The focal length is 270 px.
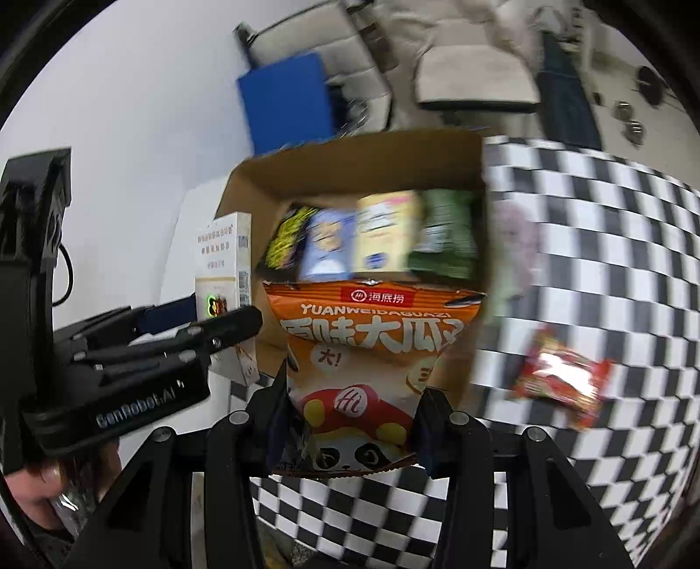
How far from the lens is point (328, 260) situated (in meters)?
0.311

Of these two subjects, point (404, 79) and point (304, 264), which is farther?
point (404, 79)

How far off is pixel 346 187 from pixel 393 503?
1.378ft

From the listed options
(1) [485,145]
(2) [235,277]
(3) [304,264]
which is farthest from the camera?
(3) [304,264]

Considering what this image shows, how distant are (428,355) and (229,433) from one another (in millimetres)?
64

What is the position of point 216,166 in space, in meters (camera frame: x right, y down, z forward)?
(-0.414, -0.398, 0.674)

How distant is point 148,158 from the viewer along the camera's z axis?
18.43 inches

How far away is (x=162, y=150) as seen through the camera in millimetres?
498

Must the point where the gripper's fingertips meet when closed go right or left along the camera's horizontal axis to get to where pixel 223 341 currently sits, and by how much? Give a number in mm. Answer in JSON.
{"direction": "left", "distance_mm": 71}

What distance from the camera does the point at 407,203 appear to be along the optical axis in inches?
10.13

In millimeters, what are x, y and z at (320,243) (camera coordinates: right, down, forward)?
(-37, -64, 319)

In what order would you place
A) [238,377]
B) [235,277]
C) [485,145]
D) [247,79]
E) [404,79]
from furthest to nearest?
1. [404,79]
2. [247,79]
3. [485,145]
4. [238,377]
5. [235,277]

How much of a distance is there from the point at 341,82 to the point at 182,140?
56.2cm

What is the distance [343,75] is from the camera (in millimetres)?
683

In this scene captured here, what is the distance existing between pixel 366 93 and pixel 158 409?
1007 mm

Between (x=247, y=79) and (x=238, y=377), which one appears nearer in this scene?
(x=238, y=377)

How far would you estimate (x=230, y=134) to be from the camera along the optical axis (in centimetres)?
68.2

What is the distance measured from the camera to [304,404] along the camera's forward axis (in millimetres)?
87

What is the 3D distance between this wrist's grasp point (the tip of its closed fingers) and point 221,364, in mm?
106

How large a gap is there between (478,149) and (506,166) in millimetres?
94

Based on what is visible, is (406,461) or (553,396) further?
(553,396)

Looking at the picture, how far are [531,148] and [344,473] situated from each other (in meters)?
0.392

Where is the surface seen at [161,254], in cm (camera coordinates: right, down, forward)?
(-50.6, -11.0, 57.6)

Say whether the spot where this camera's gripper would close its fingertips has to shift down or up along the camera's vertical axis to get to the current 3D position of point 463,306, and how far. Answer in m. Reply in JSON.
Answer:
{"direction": "up", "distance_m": 0.033}

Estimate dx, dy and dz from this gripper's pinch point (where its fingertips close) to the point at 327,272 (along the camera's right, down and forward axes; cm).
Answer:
(-2.8, -6.4, 17.9)

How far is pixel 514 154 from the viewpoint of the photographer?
0.857 ft

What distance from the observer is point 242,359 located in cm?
16.8
